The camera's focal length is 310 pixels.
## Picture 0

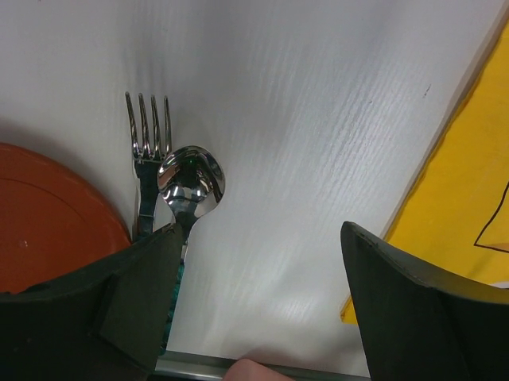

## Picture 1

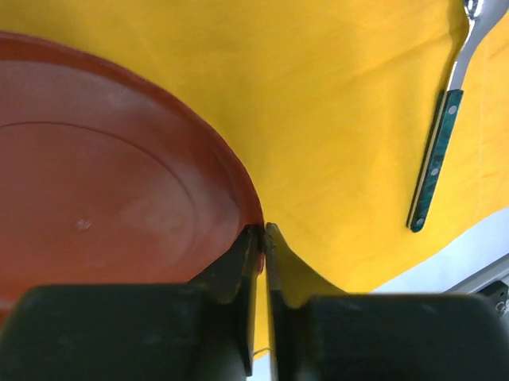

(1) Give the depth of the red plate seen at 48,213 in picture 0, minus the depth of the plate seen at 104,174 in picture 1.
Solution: 6.6 cm
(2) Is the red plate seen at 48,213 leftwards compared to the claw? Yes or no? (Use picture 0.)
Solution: yes
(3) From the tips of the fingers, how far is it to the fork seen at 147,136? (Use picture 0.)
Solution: 9.4 cm
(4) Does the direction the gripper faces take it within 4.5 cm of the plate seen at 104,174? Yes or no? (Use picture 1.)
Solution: no
